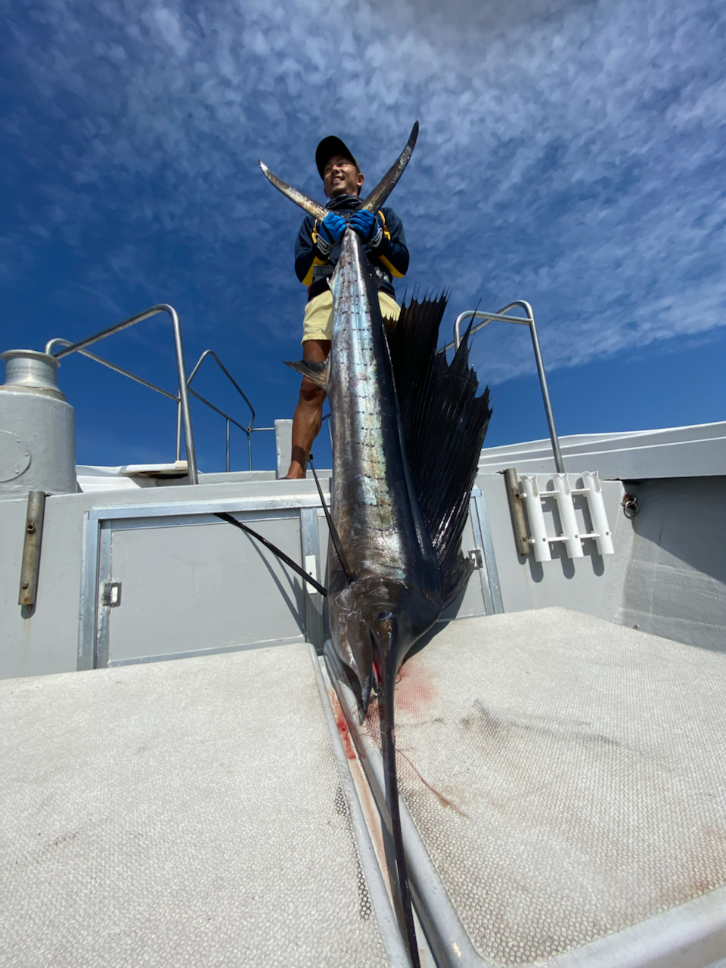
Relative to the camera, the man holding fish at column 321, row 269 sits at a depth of 136.9 centimetres.
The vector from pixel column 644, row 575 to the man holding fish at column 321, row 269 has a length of 118.2 centimetres.
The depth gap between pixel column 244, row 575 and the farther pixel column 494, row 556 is 15.5 centimetres.
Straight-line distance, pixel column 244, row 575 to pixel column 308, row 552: 12.9 centimetres.
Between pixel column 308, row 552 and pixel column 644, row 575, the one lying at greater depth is pixel column 644, row 575.
